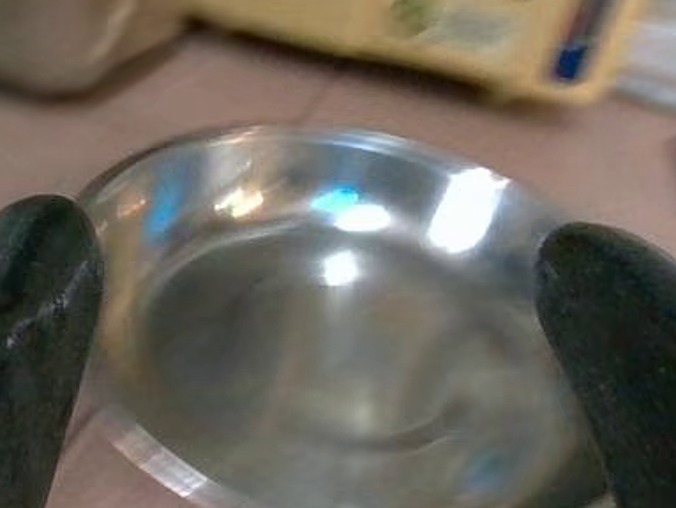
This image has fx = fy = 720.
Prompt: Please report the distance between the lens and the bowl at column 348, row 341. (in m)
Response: 0.216 m.

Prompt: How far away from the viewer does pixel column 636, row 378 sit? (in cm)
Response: 8.3 cm.

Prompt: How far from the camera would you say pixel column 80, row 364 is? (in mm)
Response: 90 mm.

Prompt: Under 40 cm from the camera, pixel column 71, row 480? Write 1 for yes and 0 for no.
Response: 1

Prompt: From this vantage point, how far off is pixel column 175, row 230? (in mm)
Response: 218 mm.

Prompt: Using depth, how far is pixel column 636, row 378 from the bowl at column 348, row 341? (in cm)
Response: 13.8 cm.

